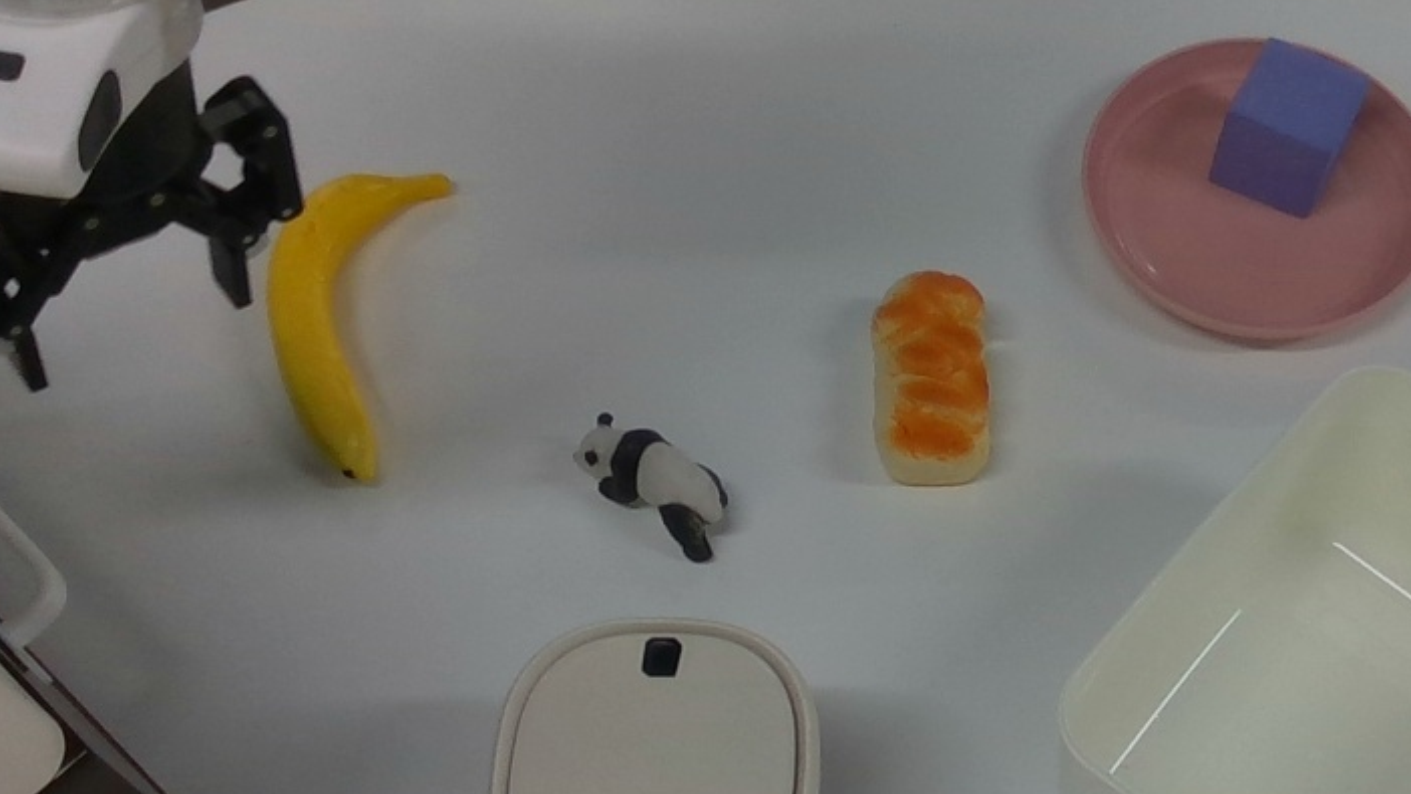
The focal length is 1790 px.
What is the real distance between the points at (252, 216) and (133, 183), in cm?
10.0
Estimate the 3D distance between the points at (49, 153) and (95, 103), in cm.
2.3
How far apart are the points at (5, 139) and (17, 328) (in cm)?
16.1
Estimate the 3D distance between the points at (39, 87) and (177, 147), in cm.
9.1
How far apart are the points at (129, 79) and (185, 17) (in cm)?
3.4
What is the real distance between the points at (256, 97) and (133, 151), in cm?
8.2
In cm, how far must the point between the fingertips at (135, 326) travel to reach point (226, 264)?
4.5
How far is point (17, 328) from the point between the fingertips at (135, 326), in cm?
6.6
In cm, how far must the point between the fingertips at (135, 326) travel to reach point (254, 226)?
7.1
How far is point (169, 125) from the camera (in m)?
0.632
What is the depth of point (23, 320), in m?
0.689
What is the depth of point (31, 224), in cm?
65.6
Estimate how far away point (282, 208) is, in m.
0.737
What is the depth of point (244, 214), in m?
0.730
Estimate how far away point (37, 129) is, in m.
0.550
